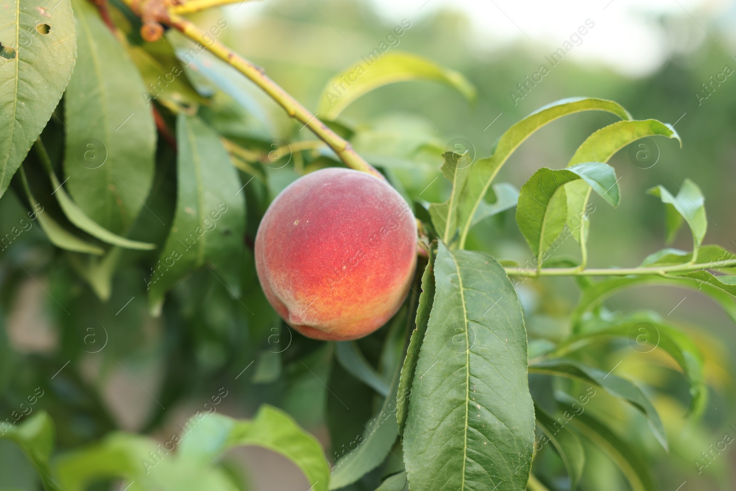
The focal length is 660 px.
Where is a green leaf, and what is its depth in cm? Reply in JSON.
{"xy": [202, 213], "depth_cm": 31.3}
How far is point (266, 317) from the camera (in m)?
0.389
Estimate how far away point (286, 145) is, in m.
0.368
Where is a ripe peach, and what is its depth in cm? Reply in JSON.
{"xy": [336, 253], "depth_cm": 25.8}
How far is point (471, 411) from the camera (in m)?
0.244
